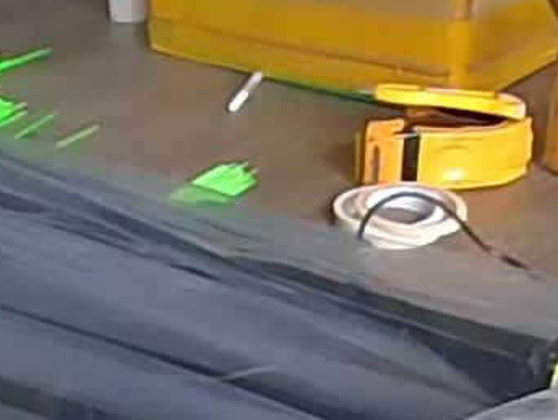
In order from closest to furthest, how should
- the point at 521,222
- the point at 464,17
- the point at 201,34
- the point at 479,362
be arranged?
the point at 479,362, the point at 521,222, the point at 464,17, the point at 201,34

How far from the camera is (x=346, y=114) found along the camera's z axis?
1134 millimetres

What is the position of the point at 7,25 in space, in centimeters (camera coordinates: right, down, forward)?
(-37.8, -25.7, 143.4)

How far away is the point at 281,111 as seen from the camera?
113.4 cm

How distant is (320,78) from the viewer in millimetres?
1207

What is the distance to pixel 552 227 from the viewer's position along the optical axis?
866 millimetres

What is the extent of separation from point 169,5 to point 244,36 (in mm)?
111

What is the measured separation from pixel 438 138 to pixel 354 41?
0.271 m

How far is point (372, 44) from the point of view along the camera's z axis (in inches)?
44.89

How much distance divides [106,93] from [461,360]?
0.825 meters

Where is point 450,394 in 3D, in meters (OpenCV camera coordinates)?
(0.075, 0.082, 0.455)

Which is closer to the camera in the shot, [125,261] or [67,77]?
[125,261]

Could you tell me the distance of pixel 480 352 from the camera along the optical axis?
430 mm

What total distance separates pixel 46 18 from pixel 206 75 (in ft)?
1.095

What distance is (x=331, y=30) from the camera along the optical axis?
46.08 inches

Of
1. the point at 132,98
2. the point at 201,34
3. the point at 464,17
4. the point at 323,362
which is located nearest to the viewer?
the point at 323,362

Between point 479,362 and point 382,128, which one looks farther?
point 382,128

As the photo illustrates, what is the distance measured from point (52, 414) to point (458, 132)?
543 mm

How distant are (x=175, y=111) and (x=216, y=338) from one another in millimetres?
662

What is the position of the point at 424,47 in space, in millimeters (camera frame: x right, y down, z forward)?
(153, -171, 1093)

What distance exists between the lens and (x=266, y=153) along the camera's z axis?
103.3 cm

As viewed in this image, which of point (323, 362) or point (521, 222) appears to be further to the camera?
point (521, 222)

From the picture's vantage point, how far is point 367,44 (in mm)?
1145
